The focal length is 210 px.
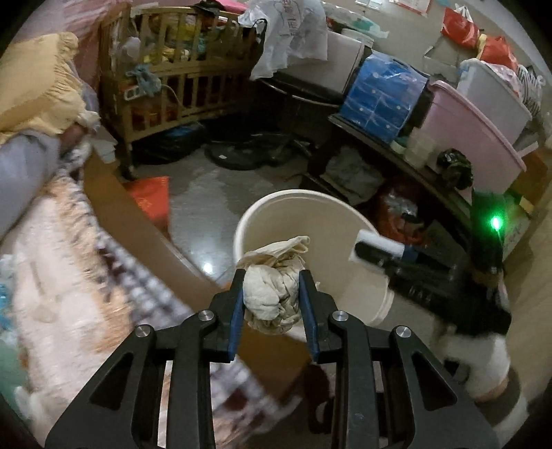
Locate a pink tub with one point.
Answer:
(473, 131)

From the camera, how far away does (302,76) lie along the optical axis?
35.89 inches

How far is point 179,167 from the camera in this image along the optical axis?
3.340 feet

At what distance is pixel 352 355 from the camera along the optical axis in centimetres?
5.9

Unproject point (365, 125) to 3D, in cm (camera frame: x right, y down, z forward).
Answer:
(39.5, -42.8, 77.6)

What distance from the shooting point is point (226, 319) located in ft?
0.27

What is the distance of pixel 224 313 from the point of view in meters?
0.09

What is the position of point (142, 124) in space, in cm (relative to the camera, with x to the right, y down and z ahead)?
(-59.9, -46.3, 76.0)

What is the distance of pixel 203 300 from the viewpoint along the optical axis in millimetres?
218

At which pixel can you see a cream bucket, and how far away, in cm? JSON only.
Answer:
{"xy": [262, 214], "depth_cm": 34.0}

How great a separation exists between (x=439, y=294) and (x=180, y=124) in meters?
1.16

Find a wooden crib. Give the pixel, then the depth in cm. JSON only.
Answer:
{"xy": [179, 79], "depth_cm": 73.8}

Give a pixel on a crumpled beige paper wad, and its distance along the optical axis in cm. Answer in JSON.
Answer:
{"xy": [273, 294], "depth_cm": 11.0}

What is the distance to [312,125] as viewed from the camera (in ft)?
4.05

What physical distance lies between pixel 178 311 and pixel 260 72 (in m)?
0.94

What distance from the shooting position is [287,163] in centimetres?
127.2

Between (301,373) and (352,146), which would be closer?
(301,373)

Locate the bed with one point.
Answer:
(62, 287)

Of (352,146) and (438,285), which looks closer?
(438,285)

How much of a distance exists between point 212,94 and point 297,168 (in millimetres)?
665

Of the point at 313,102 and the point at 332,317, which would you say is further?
the point at 313,102

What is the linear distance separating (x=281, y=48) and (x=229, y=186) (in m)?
0.71
